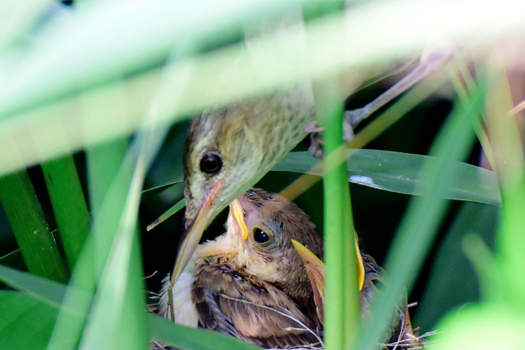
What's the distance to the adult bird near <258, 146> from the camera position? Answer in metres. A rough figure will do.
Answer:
0.26
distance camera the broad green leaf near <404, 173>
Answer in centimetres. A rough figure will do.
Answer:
24
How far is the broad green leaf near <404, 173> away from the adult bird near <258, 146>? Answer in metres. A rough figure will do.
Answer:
0.04
